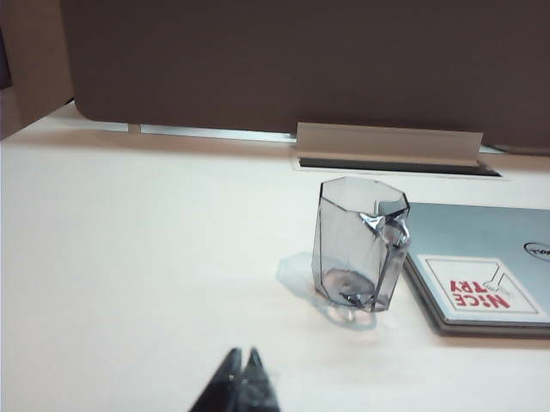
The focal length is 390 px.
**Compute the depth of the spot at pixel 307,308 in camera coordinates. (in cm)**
I'd say 36.1 centimeters.

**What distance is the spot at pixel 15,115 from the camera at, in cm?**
Looks like 256.0 centimeters.

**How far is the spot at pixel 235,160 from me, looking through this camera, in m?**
About 0.686 meters from the camera.

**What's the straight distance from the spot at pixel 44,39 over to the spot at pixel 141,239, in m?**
It's about 2.223 meters.

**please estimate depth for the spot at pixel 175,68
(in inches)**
I'd estimate 28.0 inches.

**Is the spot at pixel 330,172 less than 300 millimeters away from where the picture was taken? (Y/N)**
N

